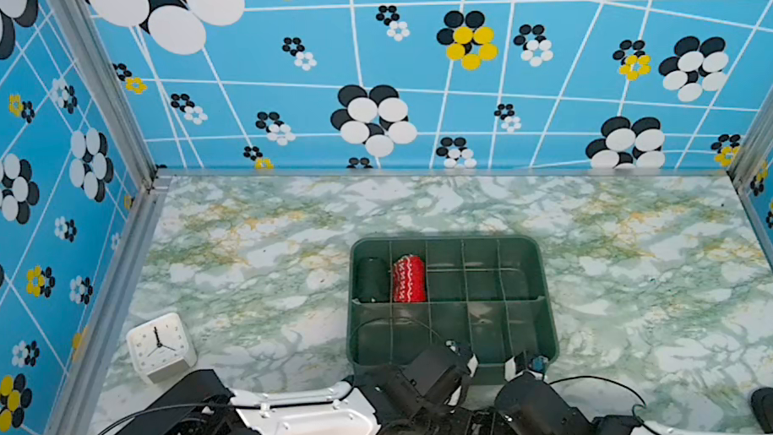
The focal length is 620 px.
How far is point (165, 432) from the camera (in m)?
0.475
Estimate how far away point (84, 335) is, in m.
1.056
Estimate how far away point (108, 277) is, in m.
1.136
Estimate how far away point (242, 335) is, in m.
1.002
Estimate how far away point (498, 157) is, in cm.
124.5
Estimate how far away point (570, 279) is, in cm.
107.0
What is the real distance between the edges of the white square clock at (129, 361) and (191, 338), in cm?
9.7
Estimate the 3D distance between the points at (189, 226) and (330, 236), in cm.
26.3
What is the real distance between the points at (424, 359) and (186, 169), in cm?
77.8
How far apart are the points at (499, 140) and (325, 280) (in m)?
0.437
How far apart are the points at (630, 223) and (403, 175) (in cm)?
43.7
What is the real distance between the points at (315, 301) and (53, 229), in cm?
42.4
